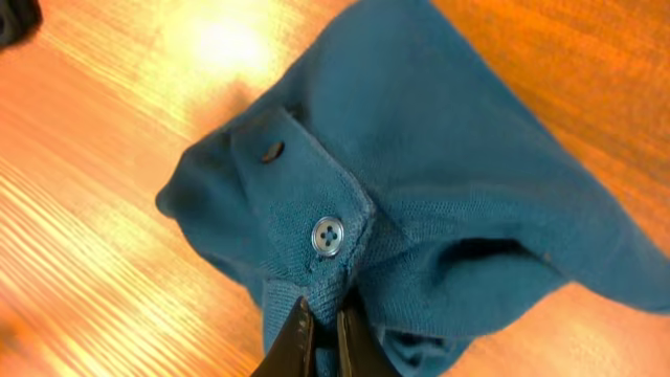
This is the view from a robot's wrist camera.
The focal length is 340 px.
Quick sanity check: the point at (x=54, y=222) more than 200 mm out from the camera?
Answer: Yes.
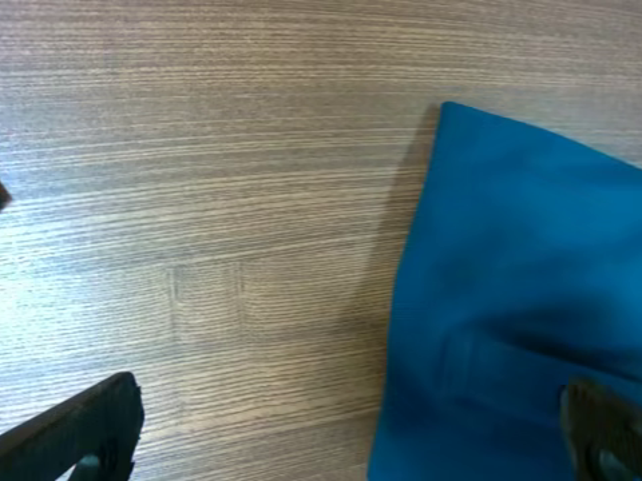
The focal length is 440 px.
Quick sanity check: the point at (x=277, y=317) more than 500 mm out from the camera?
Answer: No.
